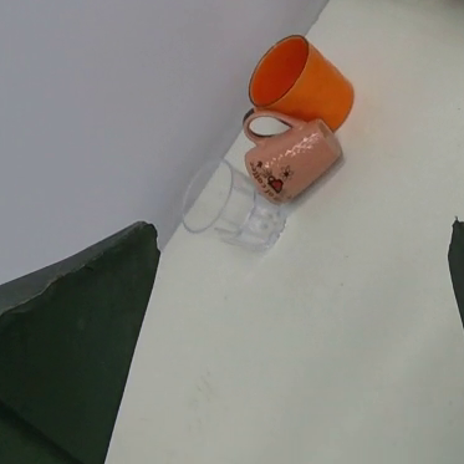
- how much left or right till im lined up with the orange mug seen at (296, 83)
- Left: 1.2 cm.
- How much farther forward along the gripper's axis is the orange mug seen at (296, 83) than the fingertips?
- Roughly 30.1 cm.
